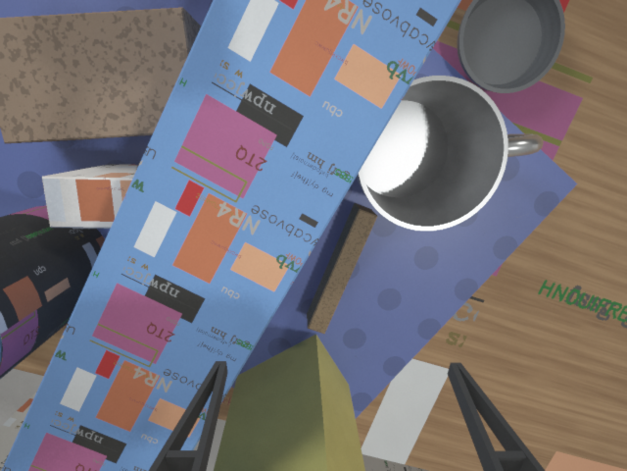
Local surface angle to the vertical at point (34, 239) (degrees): 0
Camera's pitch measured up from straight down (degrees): 16
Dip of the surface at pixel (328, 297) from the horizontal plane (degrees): 1
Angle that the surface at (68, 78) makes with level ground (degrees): 0
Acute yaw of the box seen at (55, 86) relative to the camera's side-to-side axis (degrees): 3
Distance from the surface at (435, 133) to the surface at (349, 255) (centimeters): 10
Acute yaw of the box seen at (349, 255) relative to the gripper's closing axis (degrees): 69
